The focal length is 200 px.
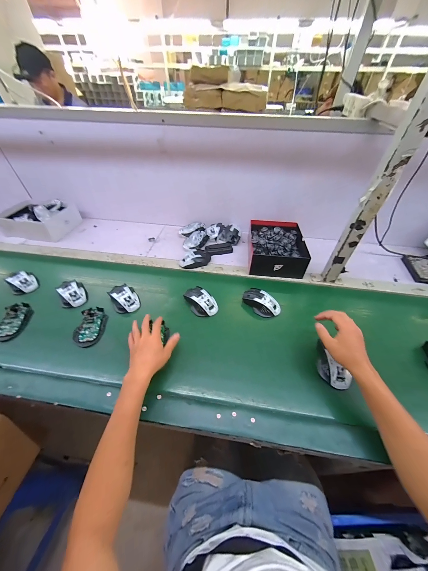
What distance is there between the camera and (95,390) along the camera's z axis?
0.44 m

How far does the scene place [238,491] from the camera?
453 mm

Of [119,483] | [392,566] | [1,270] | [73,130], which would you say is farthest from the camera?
[73,130]

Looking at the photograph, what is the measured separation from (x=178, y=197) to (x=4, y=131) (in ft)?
2.62

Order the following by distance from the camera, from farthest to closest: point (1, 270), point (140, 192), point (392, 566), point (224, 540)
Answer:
point (140, 192), point (1, 270), point (392, 566), point (224, 540)

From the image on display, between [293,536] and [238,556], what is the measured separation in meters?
0.12

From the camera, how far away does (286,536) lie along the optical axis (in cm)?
38.5

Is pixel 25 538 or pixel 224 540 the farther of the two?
pixel 25 538

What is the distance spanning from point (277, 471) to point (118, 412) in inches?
16.84

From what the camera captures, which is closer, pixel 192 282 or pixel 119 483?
pixel 119 483

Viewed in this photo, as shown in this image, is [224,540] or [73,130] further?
[73,130]

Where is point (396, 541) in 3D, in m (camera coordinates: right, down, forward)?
(0.489, 0.686, 0.546)

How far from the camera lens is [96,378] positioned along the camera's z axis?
46.9cm

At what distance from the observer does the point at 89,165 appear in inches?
42.24

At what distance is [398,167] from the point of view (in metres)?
0.44

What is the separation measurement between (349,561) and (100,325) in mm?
867

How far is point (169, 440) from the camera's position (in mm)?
813

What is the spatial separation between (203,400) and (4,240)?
40.09 inches

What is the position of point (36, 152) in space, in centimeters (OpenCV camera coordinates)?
(-79.2, -59.4, 90.9)

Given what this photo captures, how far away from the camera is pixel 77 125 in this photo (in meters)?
0.96

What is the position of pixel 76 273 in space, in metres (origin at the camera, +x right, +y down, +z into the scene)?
(-0.472, -0.042, 0.701)

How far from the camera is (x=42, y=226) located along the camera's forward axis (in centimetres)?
80.9

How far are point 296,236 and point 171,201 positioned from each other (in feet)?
3.06
